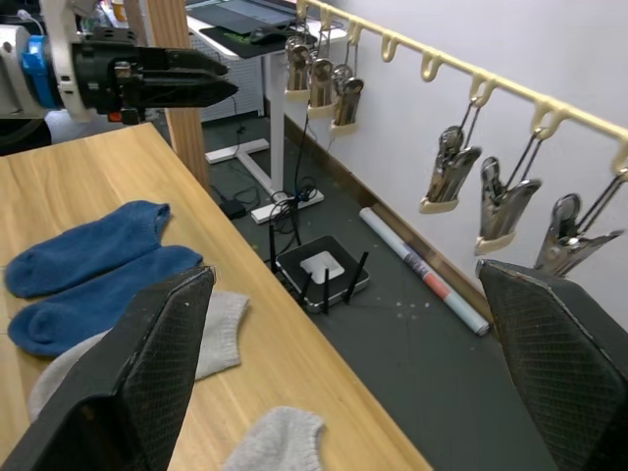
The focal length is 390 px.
**how about pixel (25, 230), is it farther than 800 millimeters from the camera
(yes/no)**
no

**how about pixel (271, 297), is it farther than 180 millimeters from the camera
(yes/no)**
yes

**how about pixel (78, 108), is it farther than 700 millimeters from the camera
(yes/no)**
no

**how about pixel (12, 282), is it farther than 600 millimeters from the camera
(yes/no)**
no

**how about pixel (327, 454), is it farther than 500 millimeters from the camera
(yes/no)**
no

**how about pixel (442, 278), is it farther than 600 millimeters from the camera
(yes/no)**
yes

**How far is it from pixel (327, 454) over to pixel (271, 297)? [mm] Use a full sentence.**
Measured in 3D, the distance from pixel (327, 454) to pixel (271, 297) is 157 millimeters.

**What is the distance between pixel (25, 230) and pixel (78, 108), measured point to point? [mm] Use a full sentence.**
Going straight from pixel (25, 230) to pixel (78, 108) covers 283 millimeters.

